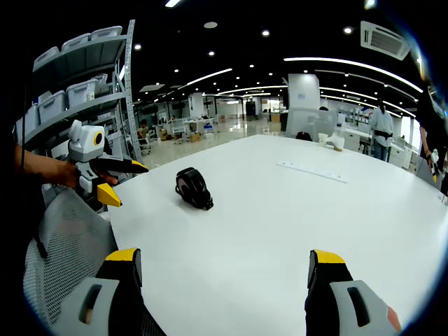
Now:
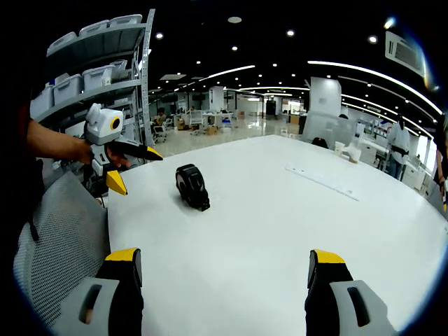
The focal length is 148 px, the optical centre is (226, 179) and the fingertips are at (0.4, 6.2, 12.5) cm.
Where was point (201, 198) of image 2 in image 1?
[204, 198]
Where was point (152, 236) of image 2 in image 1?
[155, 241]
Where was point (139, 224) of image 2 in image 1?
[143, 231]
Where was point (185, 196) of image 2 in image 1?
[189, 198]
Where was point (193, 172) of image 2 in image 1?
[194, 174]
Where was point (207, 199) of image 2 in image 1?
[210, 199]
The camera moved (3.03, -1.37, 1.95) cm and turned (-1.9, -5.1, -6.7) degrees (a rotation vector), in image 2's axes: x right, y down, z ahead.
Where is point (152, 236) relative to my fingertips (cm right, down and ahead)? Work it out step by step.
Match in image 1: (155, 241)
Lens distortion: too large to triangulate
Depth by eye ≈ 24.5 cm
Right of the camera ≈ -14.2 cm
Down from the camera ≈ 11.1 cm
Offset = (right, down, depth) − fingertips = (-14.2, 11.1, 24.5) − (0.4, 6.2, 12.5) = (-14.6, 4.9, 12.0) cm
Would closing now pinch that exact spot? no
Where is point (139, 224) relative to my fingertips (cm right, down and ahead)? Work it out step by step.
Match in image 1: (143, 231)
Lens distortion: too large to triangulate
Depth by eye ≈ 27.3 cm
Right of the camera ≈ -18.8 cm
Down from the camera ≈ 9.8 cm
Offset = (right, down, depth) − fingertips = (-18.8, 9.8, 27.3) − (0.4, 6.2, 12.5) = (-19.2, 3.6, 14.8) cm
Would closing now pinch that exact spot? no
